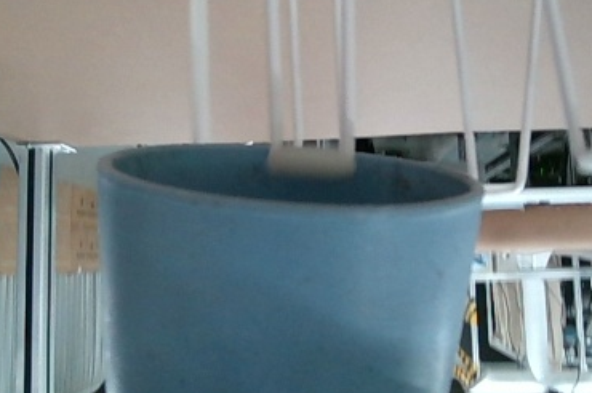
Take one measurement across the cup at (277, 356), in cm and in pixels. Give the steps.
True span ≈ 6.4 cm
Endpoints: (107, 356), (455, 356)
Span in pixels = 455 - 107 = 348 px
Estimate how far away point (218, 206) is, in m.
0.091
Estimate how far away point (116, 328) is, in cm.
11.0
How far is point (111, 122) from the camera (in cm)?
74.1
